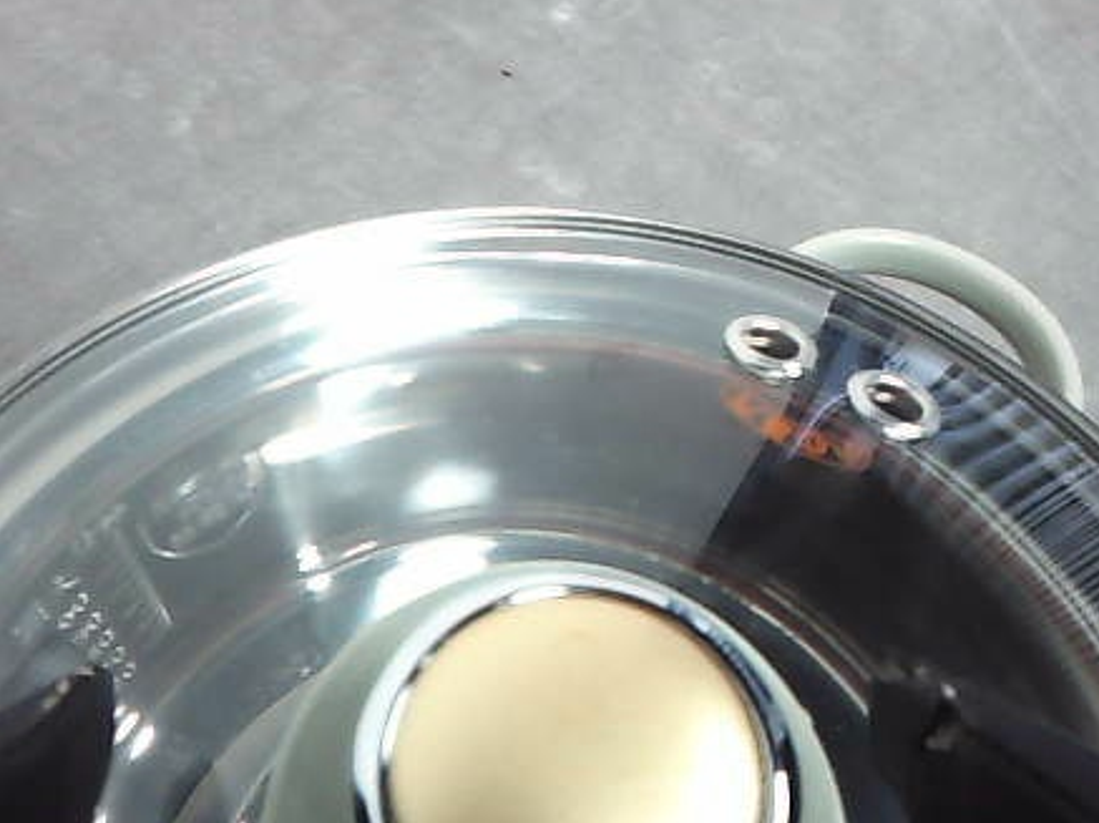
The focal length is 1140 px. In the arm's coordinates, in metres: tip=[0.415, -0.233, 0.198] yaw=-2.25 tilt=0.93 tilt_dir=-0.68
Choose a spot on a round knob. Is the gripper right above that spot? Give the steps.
Round knob: at (579, 796)
Spot straight below the gripper: (496, 695)
Gap right in the image ≈ 0.008 m
Gap up in the image ≈ -0.015 m
Image right, in the arm's axes = (cos(yaw), sin(yaw)) = (cos(-2.25), sin(-2.25)) = (-0.628, -0.778)
Image up, in the arm's axes = (-sin(yaw), cos(yaw)) = (0.778, -0.628)
Move = gap right × image right + gap up × image up = 0.008 × (-0.628, -0.778) + (-0.015) × (0.778, -0.628) = (-0.017, 0.003) m
Goal = tip + move = (0.415, -0.233) + (-0.017, 0.003) = (0.398, -0.230) m
Length of the move = √((-0.017)² + 0.003²) = 0.017 m
Lined up (within 0.02 m)? 0.017 < 0.02, so yes
